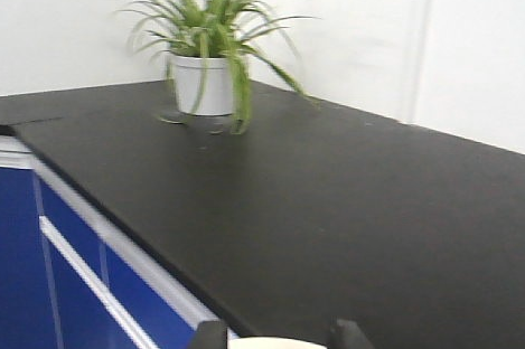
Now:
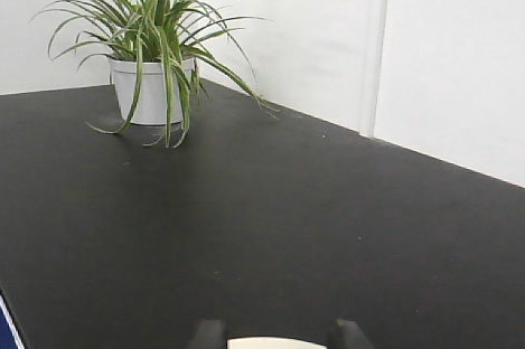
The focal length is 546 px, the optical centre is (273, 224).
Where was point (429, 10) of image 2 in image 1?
[469, 11]
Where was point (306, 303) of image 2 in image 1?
[410, 249]
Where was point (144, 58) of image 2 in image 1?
[208, 54]
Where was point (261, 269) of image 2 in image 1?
[361, 225]
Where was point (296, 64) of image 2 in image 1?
[334, 60]
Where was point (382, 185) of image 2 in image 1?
[436, 162]
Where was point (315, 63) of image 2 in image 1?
[353, 59]
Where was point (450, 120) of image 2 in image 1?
[488, 107]
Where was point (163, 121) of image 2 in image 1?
[223, 111]
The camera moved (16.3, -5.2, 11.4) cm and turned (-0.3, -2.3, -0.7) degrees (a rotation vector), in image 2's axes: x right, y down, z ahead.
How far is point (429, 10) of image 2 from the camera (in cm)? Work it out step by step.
Match in image 1: (469, 11)
Lens distortion: small
Without the rotation = (469, 11) rotated by (0.3, 2.3, 0.7) degrees = (497, 7)
Disparity in x = 497 - 429 = 68 px
Pixels from centre = 497 - 273 = 224 px
Depth = (focal length * move right - pixels from centre * move ahead) / disparity = (546 * 16.3 - 224 * 11.4) / 68 = (8899.8 - 2553.6) / 68 = 6346.2 / 68 = 93.3 cm
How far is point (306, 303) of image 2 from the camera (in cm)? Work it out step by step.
Match in image 1: (410, 249)
Lens distortion: small
Without the rotation = (410, 249) rotated by (0.3, 2.3, 0.7) degrees = (433, 248)
Disparity in x = 433 - 306 = 127 px
Pixels from centre = 433 - 273 = 160 px
Depth = (focal length * move right - pixels from centre * move ahead) / disparity = (546 * 16.3 - 160 * 11.4) / 127 = (8899.8 - 1824) / 127 = 7075.8 / 127 = 55.7 cm
